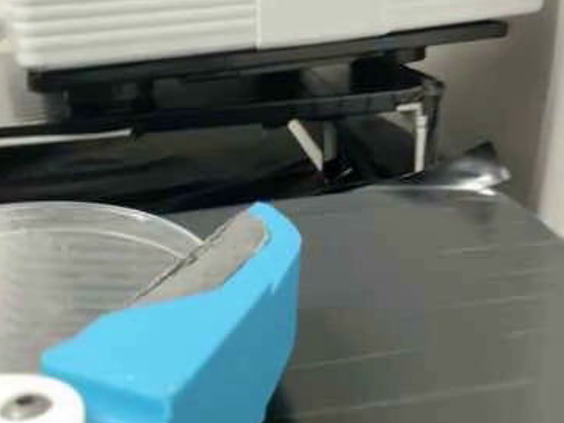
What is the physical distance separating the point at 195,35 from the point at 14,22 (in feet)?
0.298

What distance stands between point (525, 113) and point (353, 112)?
13.8 cm

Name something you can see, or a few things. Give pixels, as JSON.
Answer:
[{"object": "clear lid", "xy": [13, 284]}]

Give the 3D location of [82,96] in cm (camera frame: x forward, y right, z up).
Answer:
(45.2, -13.1, 7.5)

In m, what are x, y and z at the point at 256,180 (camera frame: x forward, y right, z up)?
(0.777, -0.028, 0.034)

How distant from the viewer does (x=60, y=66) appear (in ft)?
1.160

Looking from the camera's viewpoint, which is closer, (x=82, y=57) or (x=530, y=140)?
(x=82, y=57)

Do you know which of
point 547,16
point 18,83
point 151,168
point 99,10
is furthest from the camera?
point 151,168

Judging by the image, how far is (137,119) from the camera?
1.413 ft

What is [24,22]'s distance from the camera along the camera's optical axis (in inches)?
13.34

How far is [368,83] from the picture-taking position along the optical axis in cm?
46.9

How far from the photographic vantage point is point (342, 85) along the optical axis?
0.467 metres

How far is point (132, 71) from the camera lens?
372mm

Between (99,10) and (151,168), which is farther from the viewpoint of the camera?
(151,168)

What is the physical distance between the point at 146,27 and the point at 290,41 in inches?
3.17

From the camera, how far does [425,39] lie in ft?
1.368

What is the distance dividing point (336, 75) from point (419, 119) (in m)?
0.064

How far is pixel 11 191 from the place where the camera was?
0.775 metres
